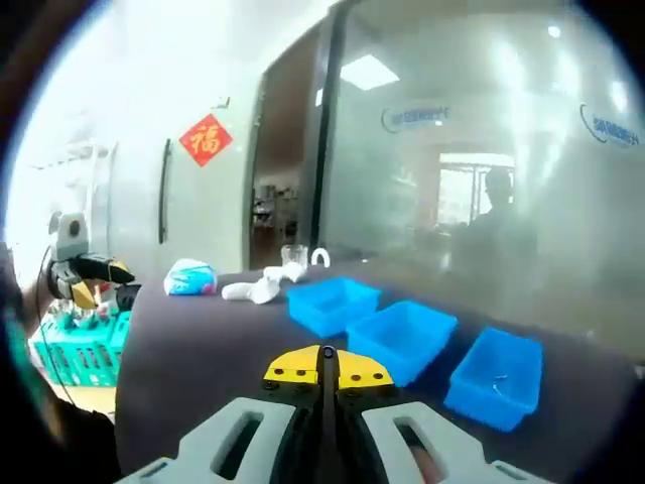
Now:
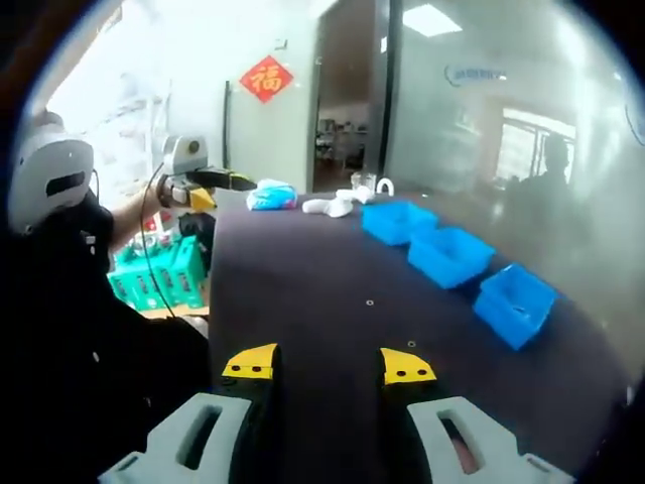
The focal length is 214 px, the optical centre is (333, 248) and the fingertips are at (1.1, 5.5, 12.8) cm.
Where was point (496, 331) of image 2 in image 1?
[477, 419]
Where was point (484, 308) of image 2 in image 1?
[458, 400]
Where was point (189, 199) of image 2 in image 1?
[72, 293]
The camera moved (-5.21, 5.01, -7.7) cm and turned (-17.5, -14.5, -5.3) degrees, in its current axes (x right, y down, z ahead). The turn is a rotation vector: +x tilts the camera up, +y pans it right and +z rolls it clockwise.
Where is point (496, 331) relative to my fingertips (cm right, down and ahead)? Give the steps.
In image 1: (477, 419)
Lens distortion: too large to triangulate
Depth by eye ~ 23.2 cm
Right of the camera ~ 24.1 cm
Down from the camera ~ 12.2 cm
Offset = (right, down, depth) - fingertips = (24.1, 12.2, 23.2) - (1.1, 5.5, 12.8) = (23.0, 6.7, 10.4) cm
If I closed now, would that point be between the fingertips? no
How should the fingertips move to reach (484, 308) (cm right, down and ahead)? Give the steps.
In image 1: (458, 400)
Lens distortion: too large to triangulate
Depth by eye ~ 25.6 cm
Right of the camera ~ 22.7 cm
Down from the camera ~ 8.9 cm
Offset = (right, down, depth) - fingertips = (22.7, 8.9, 25.6) - (1.1, 5.5, 12.8) = (21.6, 3.4, 12.8) cm
If I closed now, would that point be between the fingertips? no
